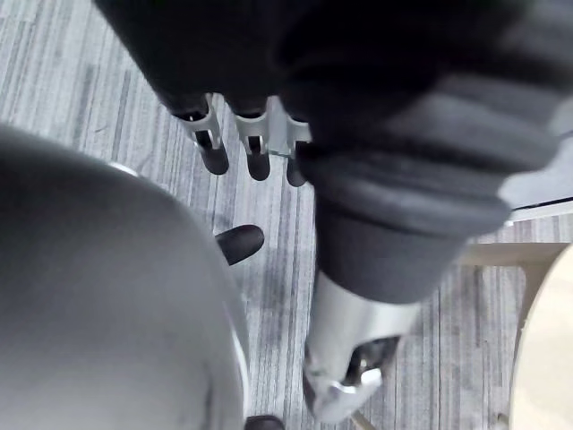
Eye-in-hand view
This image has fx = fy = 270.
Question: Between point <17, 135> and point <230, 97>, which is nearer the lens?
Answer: point <230, 97>

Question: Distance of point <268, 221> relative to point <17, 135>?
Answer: 48.2 centimetres

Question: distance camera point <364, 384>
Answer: 6.8 centimetres

